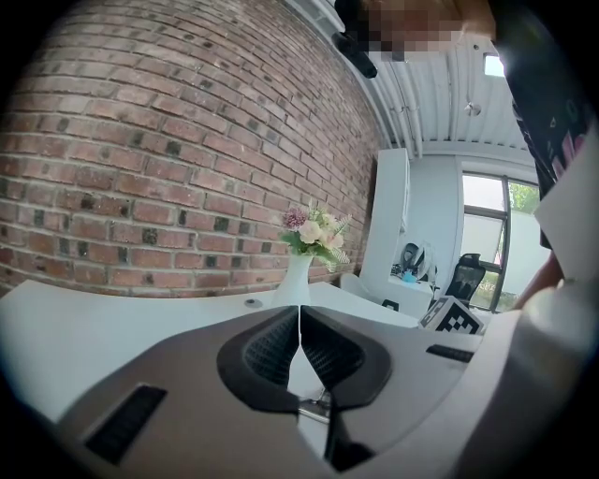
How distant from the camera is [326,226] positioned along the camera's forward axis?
11.25 inches

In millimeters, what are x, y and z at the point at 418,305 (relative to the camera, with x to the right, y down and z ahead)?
(913, 518, 831)

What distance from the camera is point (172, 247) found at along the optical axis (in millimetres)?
315

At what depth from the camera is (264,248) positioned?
53.7 cm

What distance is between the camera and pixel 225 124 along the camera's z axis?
345 millimetres

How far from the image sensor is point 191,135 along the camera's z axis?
0.289 meters

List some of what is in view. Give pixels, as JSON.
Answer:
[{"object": "brick wall", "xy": [140, 140]}]

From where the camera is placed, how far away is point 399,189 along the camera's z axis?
3.394 ft

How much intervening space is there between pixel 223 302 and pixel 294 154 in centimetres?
62.4

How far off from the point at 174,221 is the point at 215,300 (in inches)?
10.40

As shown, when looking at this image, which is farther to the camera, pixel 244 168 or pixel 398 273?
pixel 398 273

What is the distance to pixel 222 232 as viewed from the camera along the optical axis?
1.359ft

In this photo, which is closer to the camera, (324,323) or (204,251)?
(324,323)

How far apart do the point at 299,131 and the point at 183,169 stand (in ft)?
1.653

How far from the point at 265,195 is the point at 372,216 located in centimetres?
103.5

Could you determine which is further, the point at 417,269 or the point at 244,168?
the point at 417,269

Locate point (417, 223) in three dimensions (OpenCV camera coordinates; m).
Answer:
(1.845, -0.227, 1.823)

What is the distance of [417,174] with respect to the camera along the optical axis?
185.3 centimetres
